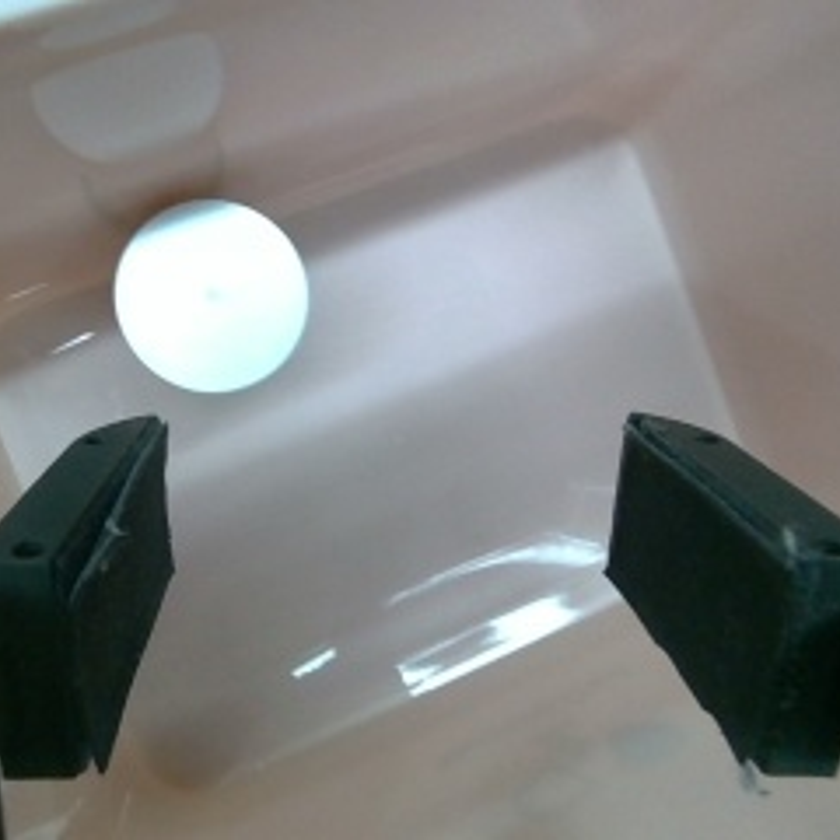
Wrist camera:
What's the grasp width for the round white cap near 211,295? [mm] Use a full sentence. Measured across, the round white cap near 211,295 comes to 40 millimetres.
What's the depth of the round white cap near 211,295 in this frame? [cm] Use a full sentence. Relative to the camera, the round white cap near 211,295 sits at a depth of 15.9 centimetres.
